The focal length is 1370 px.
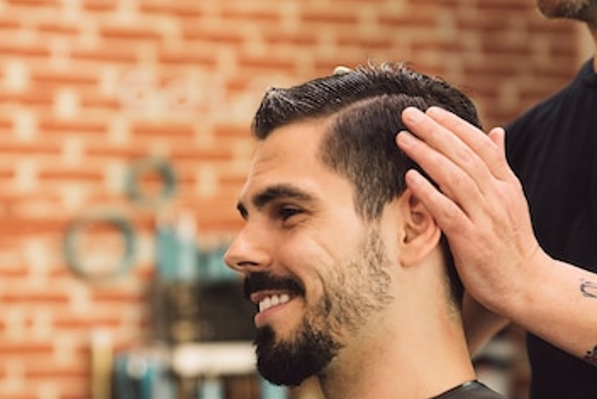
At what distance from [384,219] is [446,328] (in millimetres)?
154

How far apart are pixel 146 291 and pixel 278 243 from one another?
3.80 m

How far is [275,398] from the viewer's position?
5.19 meters

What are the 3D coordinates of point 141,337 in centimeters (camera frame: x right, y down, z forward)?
(-62, 54, 539)

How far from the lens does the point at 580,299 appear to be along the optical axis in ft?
4.85

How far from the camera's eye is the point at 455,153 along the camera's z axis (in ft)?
4.88

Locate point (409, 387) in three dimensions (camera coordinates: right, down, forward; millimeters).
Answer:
(133, 226, 1646)

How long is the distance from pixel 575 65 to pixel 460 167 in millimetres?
4817

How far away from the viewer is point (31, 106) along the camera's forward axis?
5300mm

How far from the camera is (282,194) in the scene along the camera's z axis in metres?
1.67

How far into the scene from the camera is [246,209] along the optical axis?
171cm

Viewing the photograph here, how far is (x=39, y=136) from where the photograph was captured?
17.4 ft

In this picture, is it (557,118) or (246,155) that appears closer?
(557,118)

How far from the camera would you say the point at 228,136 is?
5.57m

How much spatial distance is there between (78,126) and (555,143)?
369 cm

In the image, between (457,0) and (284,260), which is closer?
(284,260)

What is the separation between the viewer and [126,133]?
17.8 feet

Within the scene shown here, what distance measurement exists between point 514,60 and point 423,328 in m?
4.53

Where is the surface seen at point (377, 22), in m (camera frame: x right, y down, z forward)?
(0.34, -0.75, 5.87)

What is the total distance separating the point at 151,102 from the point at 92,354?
102 cm

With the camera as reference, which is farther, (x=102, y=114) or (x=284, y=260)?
(x=102, y=114)
